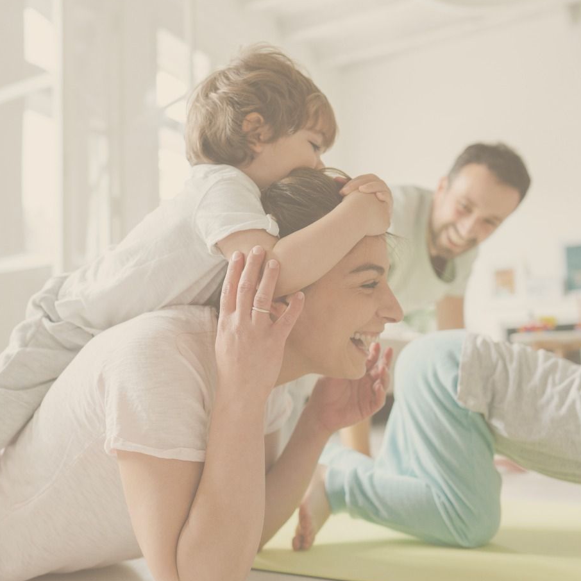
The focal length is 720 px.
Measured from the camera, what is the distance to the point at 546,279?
6377 millimetres

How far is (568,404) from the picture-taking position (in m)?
1.29

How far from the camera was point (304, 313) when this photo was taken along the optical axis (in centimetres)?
114

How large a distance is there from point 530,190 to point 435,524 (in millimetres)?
5550

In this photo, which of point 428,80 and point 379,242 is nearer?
point 379,242

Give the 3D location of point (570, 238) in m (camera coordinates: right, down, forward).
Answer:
(2.44, -0.45, 6.31)

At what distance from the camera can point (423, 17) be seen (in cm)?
659

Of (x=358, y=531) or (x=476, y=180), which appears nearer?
(x=358, y=531)

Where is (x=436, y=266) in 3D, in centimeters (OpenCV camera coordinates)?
(50, -8, 249)

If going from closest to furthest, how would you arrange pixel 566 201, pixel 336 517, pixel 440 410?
pixel 440 410 → pixel 336 517 → pixel 566 201

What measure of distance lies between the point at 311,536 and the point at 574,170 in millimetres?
5693

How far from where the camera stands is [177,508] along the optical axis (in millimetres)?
879

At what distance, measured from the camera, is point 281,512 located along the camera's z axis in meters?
1.31

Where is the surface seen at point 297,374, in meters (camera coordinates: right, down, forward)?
(0.01, 0.14, 1.19)

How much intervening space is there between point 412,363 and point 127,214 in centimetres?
266

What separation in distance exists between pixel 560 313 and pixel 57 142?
16.2 feet

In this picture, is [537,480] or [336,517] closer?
[336,517]

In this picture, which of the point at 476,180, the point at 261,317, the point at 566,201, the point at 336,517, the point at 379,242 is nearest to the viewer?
the point at 261,317

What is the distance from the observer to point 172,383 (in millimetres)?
913

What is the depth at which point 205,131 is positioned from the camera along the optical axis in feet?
4.42

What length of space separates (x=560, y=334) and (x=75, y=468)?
180 inches

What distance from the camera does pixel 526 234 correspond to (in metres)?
6.51

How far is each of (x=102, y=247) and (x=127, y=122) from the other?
0.67 m
